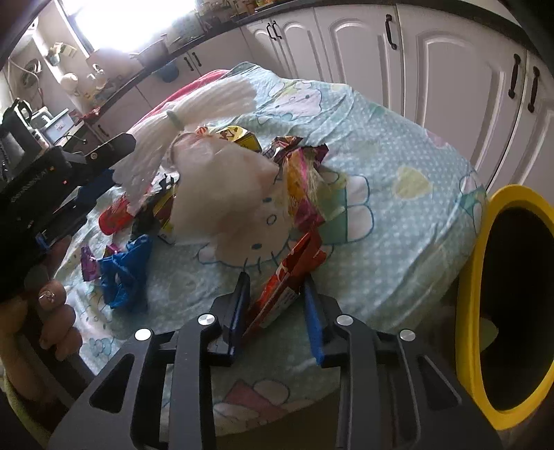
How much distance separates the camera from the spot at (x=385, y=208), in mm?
133
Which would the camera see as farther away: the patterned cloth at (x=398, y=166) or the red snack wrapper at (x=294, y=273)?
patterned cloth
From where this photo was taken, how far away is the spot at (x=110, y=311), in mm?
155
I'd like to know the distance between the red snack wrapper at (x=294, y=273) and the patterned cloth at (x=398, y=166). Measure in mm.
122
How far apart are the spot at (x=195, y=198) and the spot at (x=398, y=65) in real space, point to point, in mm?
751
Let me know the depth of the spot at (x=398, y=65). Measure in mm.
448
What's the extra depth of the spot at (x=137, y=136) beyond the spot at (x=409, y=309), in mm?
29
